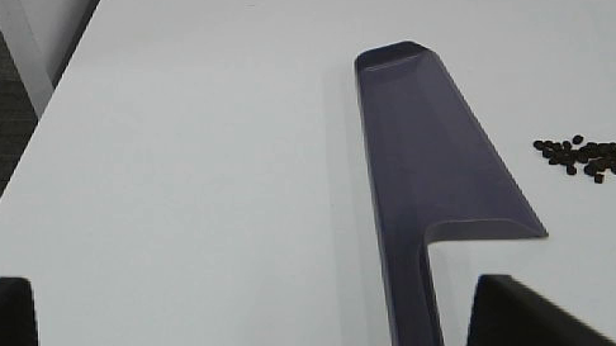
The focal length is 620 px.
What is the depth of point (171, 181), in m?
0.479
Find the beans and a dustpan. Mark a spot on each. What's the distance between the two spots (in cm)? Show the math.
Beans: at (601, 159), depth ≈ 46.5 cm
Dustpan: at (439, 152), depth ≈ 47.7 cm
Difference across the image ≈ 11.5 cm
Depth difference = 47.7 - 46.5 = 1.2 cm
Total distance = √(difference across the image² + depth difference²) = √(11.5² + 1.2²) = 11.6 cm
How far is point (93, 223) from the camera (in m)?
0.456
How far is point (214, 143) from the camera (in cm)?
50.3
